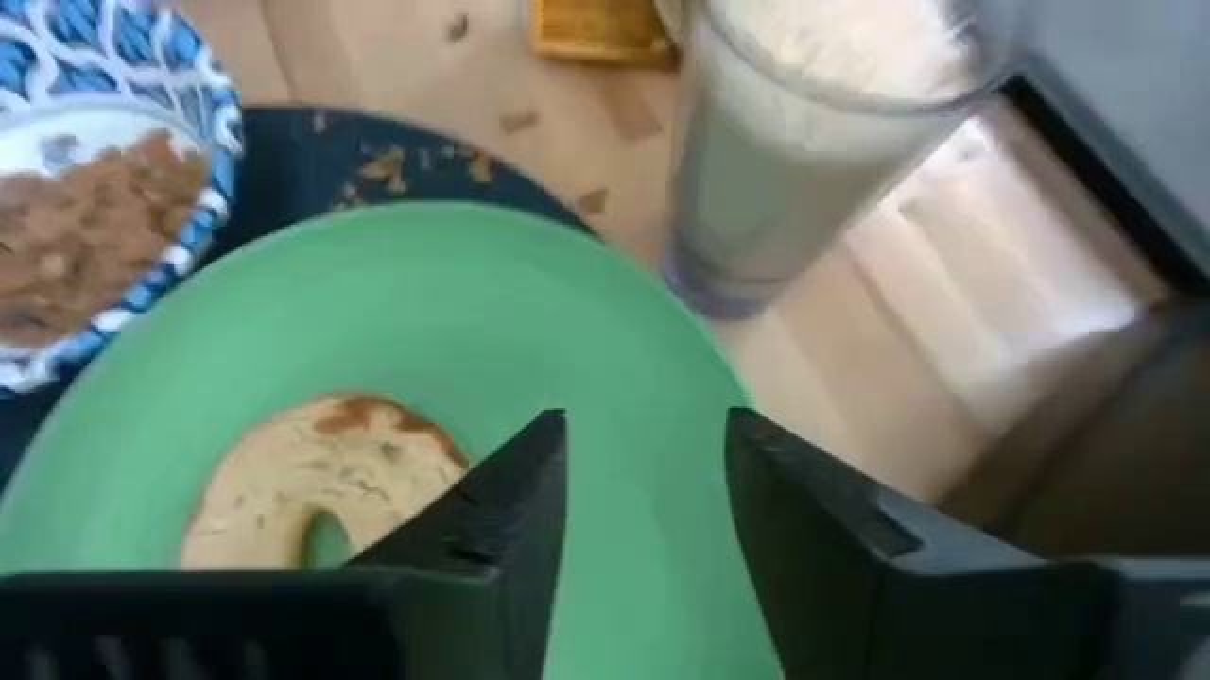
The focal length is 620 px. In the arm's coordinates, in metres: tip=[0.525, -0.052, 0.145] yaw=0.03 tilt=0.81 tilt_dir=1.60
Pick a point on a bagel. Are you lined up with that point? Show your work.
Bagel: pixel (350, 459)
Where the gripper would land if lowered vertically: (638, 542)
Offset right in the image ≈ -0.099 m
Offset up in the image ≈ 0.022 m
Image right, in the arm's axes = (cos(yaw), sin(yaw)) = (cos(0.03), sin(0.03)) = (1.000, 0.030)
Image up, in the arm's axes = (-sin(yaw), cos(yaw)) = (-0.030, 1.000)
Move = offset right × image right + offset up × image up = -0.099 × (1.000, 0.030) + 0.022 × (-0.030, 1.000) = (-0.100, 0.019) m
Target = tip + move = (0.525, -0.052) + (-0.100, 0.019) = (0.425, -0.033) m
Length of the move = √((-0.100)² + 0.019²) = 0.102 m
Lined up (within 0.02 m)? 0.102 ≥ 0.02, so no
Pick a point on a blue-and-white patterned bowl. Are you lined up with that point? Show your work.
Blue-and-white patterned bowl: pixel (110, 72)
Where the gripper would land if lowered vertically: (638, 542)
Offset right in the image ≈ -0.237 m
Offset up in the image ≈ 0.196 m
Image right, in the arm's axes = (cos(yaw), sin(yaw)) = (cos(0.03), sin(0.03)) = (1.000, 0.030)
Image up, in the arm's axes = (-sin(yaw), cos(yaw)) = (-0.030, 1.000)
Move = offset right × image right + offset up × image up = -0.237 × (1.000, 0.030) + 0.196 × (-0.030, 1.000) = (-0.243, 0.189) m
Target = tip + move = (0.525, -0.052) + (-0.243, 0.189) = (0.282, 0.137) m
Length of the move = √((-0.243)² + 0.189²) = 0.308 m
Lined up (within 0.02 m)? 0.308 ≥ 0.02, so no
